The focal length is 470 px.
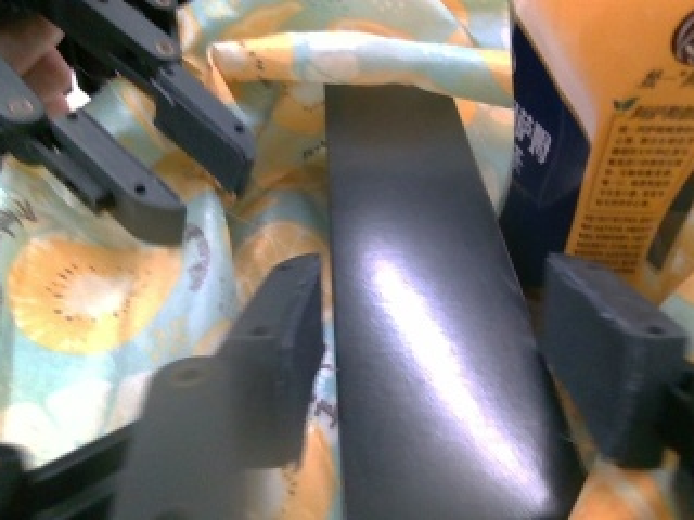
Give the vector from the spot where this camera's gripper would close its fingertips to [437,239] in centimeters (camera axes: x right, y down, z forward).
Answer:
(0.2, -1.1, 0.3)

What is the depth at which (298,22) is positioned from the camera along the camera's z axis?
0.178 metres

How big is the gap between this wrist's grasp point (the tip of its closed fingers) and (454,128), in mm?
70

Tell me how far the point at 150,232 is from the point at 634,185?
126 millimetres

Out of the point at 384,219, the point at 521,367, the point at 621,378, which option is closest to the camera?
the point at 621,378

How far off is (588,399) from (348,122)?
12.1 cm

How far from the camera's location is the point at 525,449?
7.7 cm

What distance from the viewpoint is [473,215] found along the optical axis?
120 mm

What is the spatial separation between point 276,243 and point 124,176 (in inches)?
3.26

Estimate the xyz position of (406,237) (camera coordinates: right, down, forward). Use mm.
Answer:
(15, -6, 116)

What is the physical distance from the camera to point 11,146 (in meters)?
0.135

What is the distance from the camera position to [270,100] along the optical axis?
0.603ft

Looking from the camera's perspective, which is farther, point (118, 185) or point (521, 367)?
point (118, 185)

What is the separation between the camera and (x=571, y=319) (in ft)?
0.251

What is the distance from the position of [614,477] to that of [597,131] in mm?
66

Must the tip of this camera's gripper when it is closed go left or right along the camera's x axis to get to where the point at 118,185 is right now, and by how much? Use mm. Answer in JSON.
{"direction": "left", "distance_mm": 79}

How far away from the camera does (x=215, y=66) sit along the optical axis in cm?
17.2

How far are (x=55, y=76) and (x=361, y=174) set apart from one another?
126mm

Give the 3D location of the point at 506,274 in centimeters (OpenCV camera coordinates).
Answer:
(3.5, 0.3, 10.1)

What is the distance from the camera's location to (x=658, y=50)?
7.7 cm

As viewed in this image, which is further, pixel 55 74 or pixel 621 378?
pixel 55 74

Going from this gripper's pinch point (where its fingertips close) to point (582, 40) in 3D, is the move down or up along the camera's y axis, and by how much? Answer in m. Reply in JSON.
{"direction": "up", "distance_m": 0.047}

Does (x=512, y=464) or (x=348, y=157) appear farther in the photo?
(x=348, y=157)

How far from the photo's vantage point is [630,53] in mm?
80

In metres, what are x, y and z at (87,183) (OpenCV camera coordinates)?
(-0.069, -0.021, 0.133)

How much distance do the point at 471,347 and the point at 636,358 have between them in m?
0.032

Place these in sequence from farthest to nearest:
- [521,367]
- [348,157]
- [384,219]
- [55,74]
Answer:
[55,74]
[348,157]
[384,219]
[521,367]
